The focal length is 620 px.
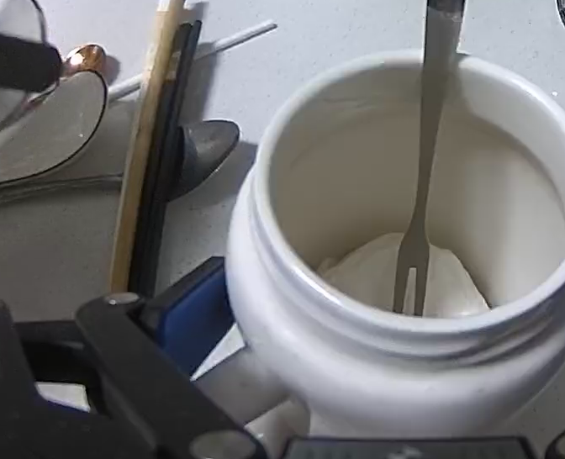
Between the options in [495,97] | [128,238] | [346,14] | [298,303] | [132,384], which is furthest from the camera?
[346,14]

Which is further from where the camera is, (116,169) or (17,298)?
(116,169)

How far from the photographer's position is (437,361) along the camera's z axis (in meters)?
0.095

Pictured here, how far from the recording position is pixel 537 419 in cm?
18.8

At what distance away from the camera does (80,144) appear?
264 millimetres

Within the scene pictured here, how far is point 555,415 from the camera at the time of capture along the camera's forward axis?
0.620ft

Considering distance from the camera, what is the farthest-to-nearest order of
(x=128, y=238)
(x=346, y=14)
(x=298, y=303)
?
(x=346, y=14) > (x=128, y=238) > (x=298, y=303)

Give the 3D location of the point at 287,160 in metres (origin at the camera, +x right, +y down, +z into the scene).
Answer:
(0.001, -0.013, 0.116)

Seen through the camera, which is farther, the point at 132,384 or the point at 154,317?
the point at 154,317

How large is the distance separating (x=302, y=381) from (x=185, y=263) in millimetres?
153

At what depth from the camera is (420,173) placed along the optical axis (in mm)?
138

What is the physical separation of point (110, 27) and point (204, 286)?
257 mm

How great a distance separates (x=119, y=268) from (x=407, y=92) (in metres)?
0.152

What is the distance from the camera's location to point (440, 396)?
0.318 feet

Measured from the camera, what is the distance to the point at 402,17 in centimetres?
31.9

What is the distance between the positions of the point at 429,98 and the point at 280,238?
0.161ft

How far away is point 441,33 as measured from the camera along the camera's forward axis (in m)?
0.115

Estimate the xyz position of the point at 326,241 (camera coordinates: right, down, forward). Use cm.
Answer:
(1.0, 0.3, 14.7)

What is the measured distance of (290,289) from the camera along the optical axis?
99 mm

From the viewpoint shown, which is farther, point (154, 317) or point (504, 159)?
point (504, 159)

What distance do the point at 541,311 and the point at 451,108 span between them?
53mm

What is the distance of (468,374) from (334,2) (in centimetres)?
27.7

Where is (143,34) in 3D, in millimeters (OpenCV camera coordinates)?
(-79, -104, 327)
